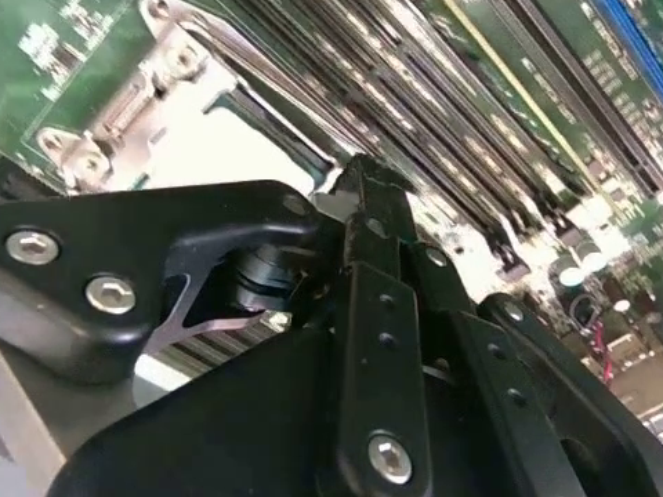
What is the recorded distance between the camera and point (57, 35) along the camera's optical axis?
147 millimetres

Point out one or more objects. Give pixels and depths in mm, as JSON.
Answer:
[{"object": "cover", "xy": [171, 86], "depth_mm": 151}]

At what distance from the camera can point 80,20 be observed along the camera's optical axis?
5.70 inches

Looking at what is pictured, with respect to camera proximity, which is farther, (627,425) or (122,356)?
(627,425)

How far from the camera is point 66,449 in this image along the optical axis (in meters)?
0.062

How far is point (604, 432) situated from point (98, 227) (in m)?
0.087

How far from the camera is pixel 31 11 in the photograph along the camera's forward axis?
143 mm

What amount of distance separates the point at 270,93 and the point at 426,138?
5.0cm

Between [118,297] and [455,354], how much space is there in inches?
2.13

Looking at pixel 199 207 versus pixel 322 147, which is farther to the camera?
pixel 322 147

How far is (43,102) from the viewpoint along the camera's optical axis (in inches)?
6.26

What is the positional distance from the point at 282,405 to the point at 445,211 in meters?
0.127

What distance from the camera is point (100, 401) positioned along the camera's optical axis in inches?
2.73

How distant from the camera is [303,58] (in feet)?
0.496

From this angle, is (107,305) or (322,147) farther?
(322,147)

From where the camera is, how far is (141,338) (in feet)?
0.230

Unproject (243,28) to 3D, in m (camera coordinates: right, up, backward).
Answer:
(-0.024, 0.060, -0.146)

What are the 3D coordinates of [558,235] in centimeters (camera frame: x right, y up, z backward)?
(7.2, 0.4, -17.3)
